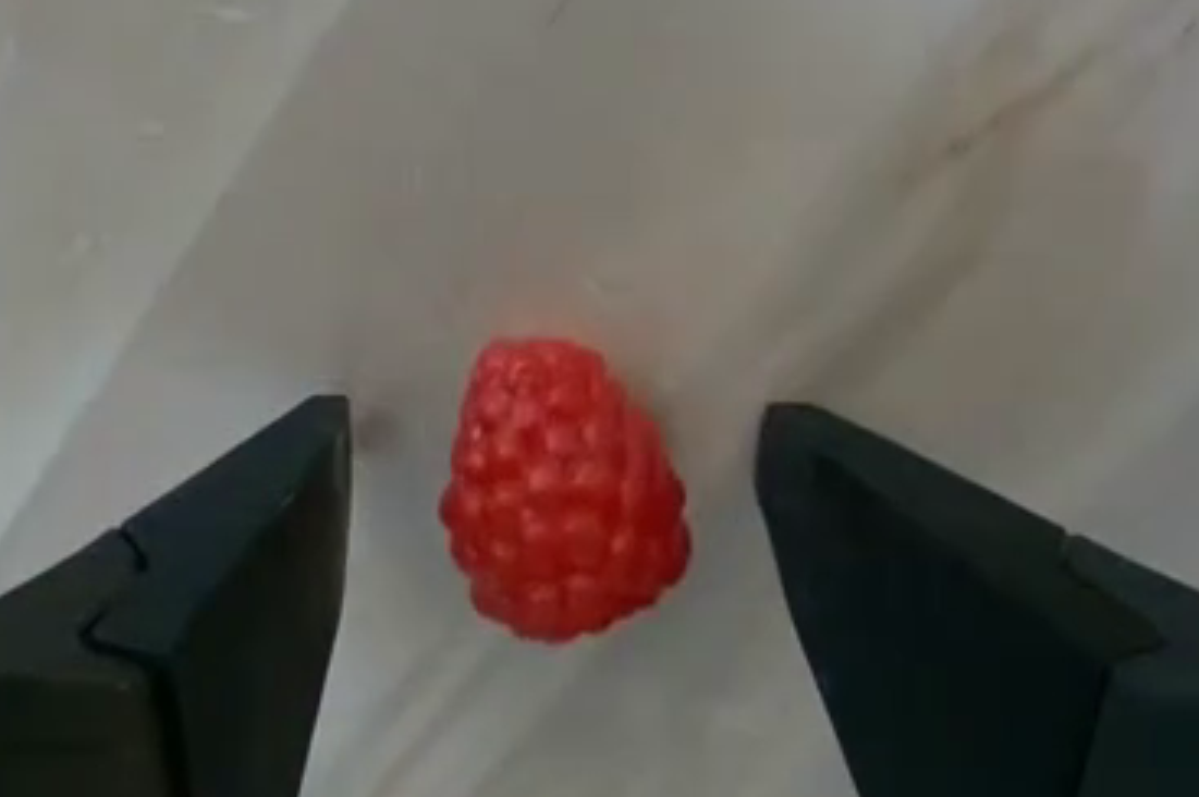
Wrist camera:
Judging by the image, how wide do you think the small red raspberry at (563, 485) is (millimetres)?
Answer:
About 22 mm, judging by the image.
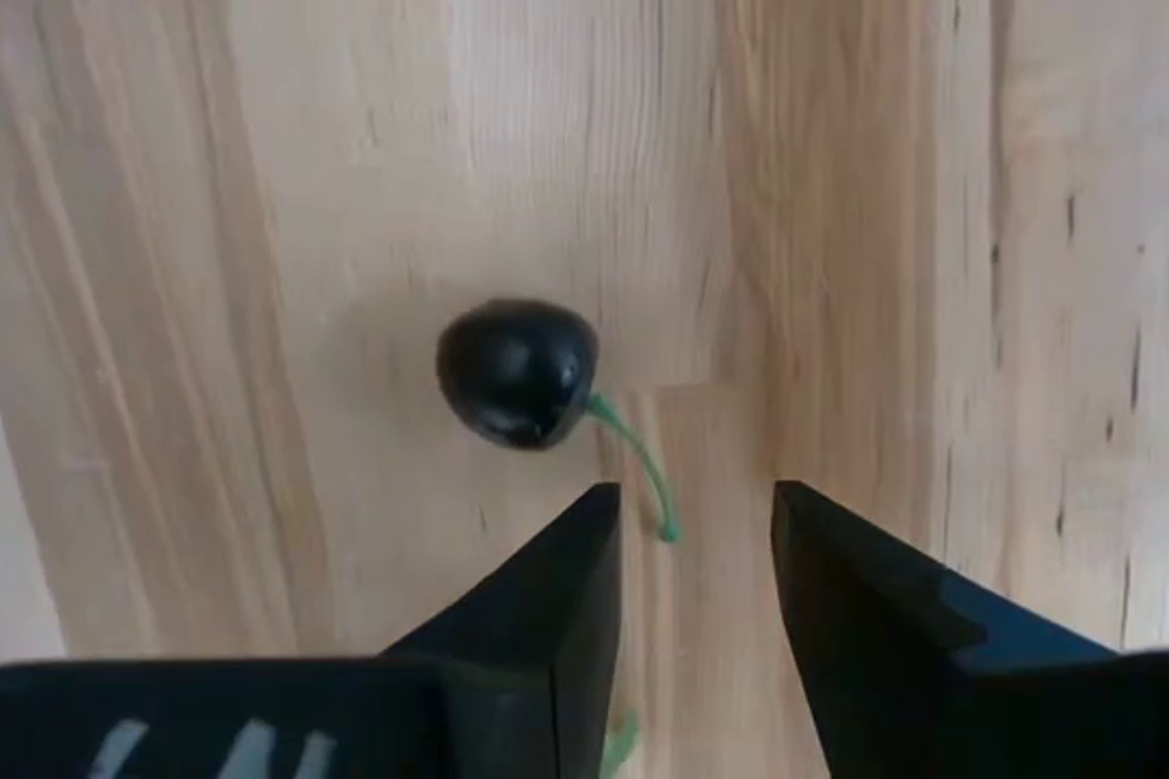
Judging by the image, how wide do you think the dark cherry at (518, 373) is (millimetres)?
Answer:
About 25 mm, judging by the image.
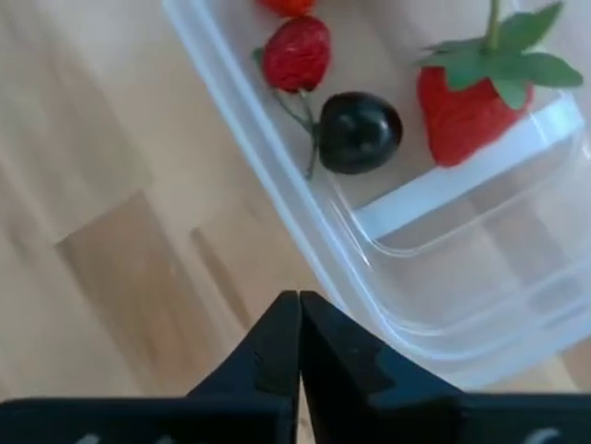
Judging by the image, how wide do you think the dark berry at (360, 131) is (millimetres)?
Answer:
About 28 mm, judging by the image.
